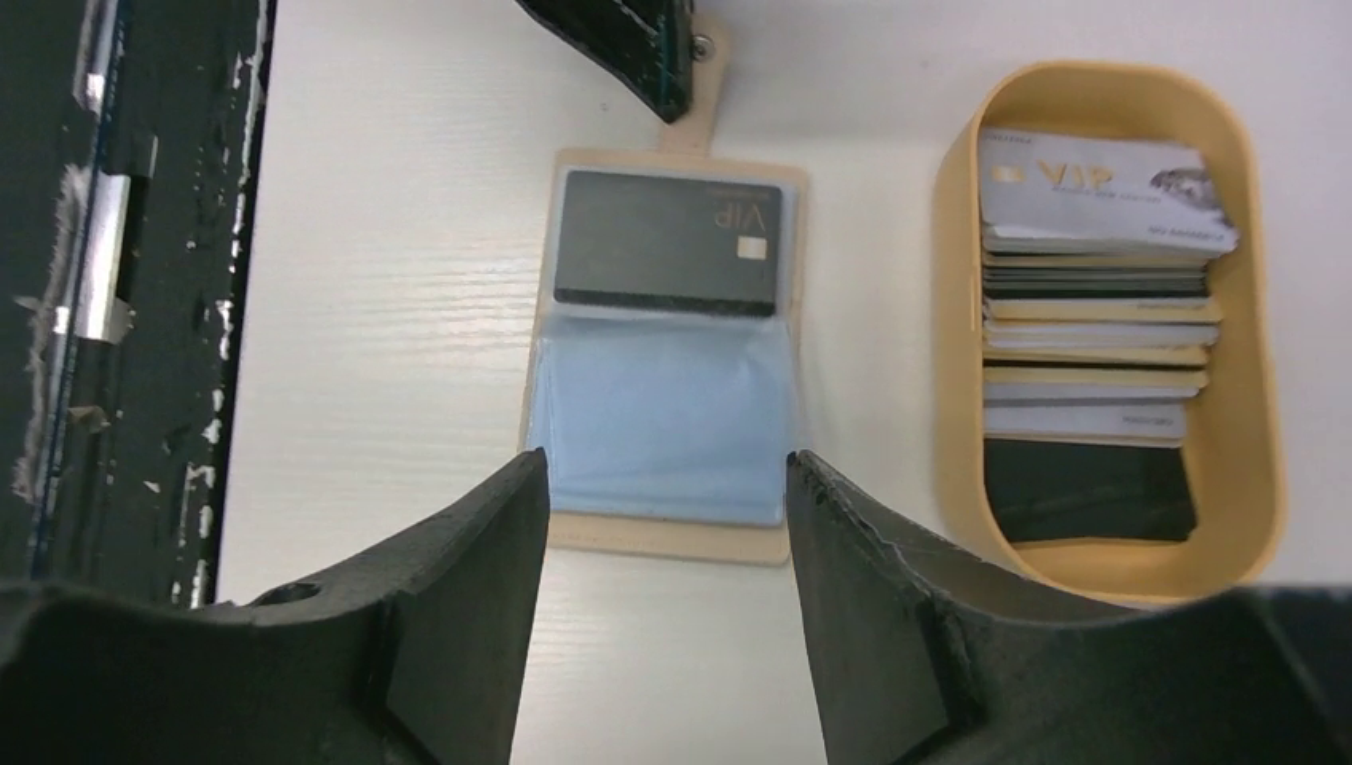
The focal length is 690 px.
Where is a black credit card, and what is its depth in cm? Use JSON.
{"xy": [668, 239], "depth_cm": 27.3}
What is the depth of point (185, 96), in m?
0.289
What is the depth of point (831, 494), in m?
0.112
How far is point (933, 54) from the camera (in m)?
0.297
